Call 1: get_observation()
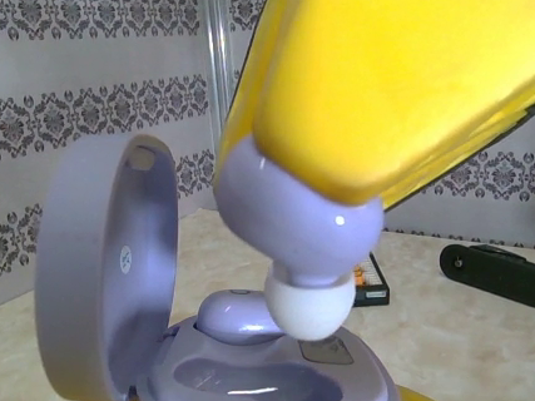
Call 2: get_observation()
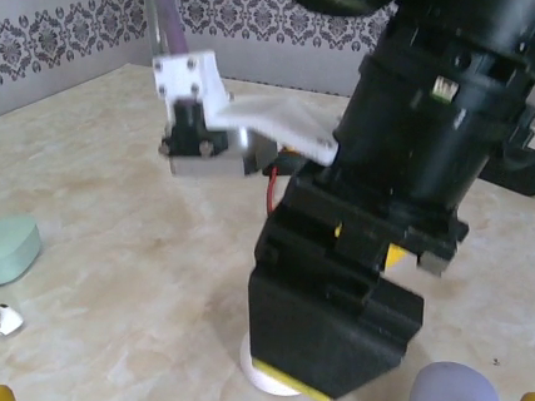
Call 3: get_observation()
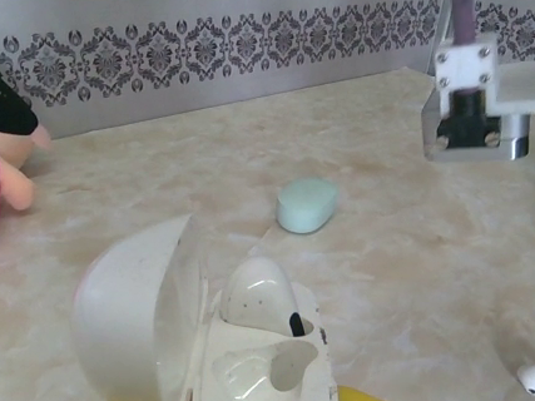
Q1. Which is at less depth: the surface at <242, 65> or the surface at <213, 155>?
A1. The surface at <213, 155>

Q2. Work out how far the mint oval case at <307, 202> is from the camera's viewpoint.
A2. 385 millimeters

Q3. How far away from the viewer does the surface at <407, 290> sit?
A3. 337 millimeters

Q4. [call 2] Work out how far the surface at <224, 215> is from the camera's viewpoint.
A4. 413 millimeters

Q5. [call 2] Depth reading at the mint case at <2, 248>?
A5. 332 millimeters

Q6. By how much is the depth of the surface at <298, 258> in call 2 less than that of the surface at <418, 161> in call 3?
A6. 347 millimeters

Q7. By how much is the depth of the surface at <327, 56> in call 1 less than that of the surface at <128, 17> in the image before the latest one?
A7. 729 millimeters

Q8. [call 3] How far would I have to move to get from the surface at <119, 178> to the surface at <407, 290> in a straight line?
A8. 271 millimeters

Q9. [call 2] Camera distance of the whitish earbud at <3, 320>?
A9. 294 millimeters

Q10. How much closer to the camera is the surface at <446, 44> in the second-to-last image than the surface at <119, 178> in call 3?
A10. 298 millimeters

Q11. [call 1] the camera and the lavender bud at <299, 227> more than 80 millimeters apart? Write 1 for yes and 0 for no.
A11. 0

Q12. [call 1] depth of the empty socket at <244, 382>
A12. 74 millimeters

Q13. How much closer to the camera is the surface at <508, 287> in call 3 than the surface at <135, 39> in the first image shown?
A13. 408 millimeters

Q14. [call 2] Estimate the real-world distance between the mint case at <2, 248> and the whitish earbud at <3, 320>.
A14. 59 millimeters

